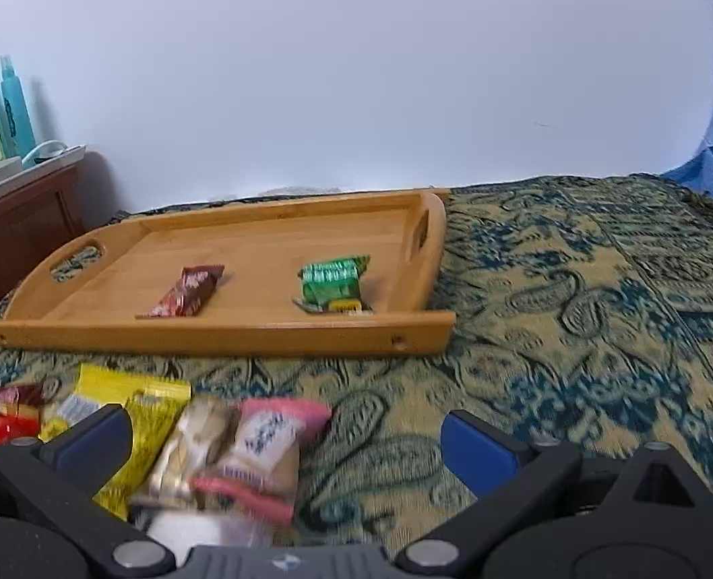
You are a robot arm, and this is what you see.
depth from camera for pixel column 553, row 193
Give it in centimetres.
52.9
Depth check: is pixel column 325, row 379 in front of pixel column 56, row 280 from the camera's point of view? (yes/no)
Yes
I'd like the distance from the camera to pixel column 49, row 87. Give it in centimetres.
69.1
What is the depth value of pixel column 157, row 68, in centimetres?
66.1
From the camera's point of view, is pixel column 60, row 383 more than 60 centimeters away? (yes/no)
No
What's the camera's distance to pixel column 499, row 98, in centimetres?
61.9
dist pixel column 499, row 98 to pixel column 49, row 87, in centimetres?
71.9
